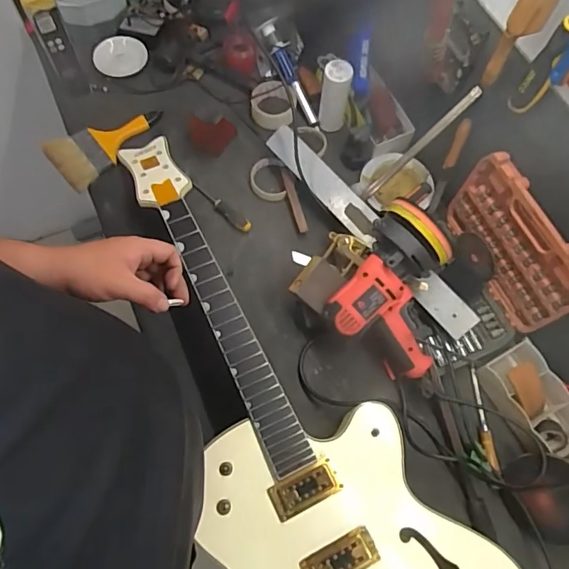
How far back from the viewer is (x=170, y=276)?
556 mm

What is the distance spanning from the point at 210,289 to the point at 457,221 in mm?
445

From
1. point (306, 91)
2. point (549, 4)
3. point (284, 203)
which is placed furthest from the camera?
point (306, 91)

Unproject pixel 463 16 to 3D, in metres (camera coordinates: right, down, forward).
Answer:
(0.247, -0.371, 0.677)

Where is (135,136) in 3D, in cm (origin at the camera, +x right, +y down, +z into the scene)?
(-29.0, -28.8, 95.4)

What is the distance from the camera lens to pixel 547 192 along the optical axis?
0.690 metres

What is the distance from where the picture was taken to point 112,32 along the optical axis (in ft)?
3.318

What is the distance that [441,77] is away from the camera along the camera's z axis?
761mm

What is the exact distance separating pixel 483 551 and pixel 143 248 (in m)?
0.571

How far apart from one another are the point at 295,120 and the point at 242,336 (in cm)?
47.4

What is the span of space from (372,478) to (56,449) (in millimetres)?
463

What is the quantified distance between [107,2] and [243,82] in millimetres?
313

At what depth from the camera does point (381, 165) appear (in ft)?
3.057

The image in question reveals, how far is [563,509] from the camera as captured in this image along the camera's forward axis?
0.681 meters

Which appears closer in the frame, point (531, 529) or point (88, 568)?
point (88, 568)

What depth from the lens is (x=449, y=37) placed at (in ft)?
2.278

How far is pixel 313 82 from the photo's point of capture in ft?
3.251

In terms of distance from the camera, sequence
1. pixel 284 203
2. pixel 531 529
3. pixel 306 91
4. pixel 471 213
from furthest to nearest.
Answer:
pixel 306 91, pixel 284 203, pixel 471 213, pixel 531 529

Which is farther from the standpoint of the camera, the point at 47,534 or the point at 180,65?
the point at 180,65

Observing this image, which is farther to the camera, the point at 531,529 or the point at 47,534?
the point at 531,529

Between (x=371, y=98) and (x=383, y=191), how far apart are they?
0.207 m

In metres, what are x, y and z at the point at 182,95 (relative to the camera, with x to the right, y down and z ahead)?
(-0.207, -0.383, 0.993)

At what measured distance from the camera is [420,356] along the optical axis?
0.752 m
